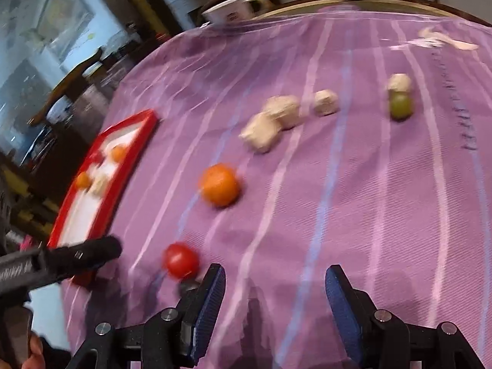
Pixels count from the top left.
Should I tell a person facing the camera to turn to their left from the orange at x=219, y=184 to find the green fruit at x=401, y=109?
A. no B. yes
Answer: B
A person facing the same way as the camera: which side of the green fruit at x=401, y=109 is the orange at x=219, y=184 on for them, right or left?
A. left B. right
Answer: A
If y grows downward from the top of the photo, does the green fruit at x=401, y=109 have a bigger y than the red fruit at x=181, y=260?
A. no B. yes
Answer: A
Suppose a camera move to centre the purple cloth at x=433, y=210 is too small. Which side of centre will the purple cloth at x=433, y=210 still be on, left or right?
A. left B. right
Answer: B
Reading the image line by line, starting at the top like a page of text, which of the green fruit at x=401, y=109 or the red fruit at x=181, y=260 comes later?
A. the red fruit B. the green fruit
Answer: A
